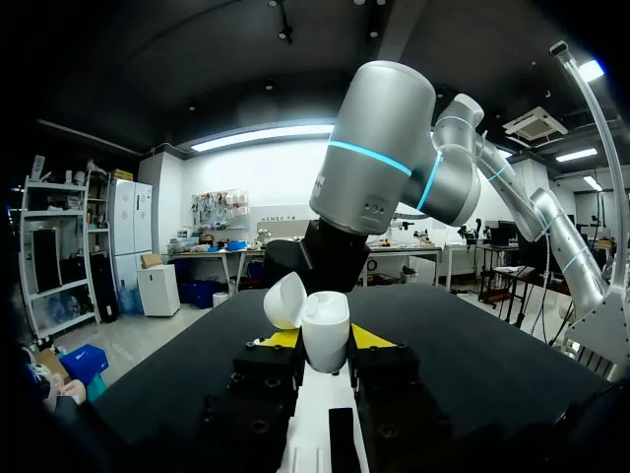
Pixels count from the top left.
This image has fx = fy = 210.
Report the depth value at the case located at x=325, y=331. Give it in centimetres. About 9.7 cm from the camera.
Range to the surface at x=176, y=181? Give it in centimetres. Its depth is about 292.3 cm.
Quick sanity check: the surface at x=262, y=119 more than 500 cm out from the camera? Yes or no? No
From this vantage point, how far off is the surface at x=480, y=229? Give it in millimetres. The camera is 3020 mm from the surface at x=480, y=229.
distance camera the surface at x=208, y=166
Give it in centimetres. It's roughly 309.2 cm from the lens.
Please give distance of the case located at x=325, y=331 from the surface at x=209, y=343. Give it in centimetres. That's roughly 34.1 cm.
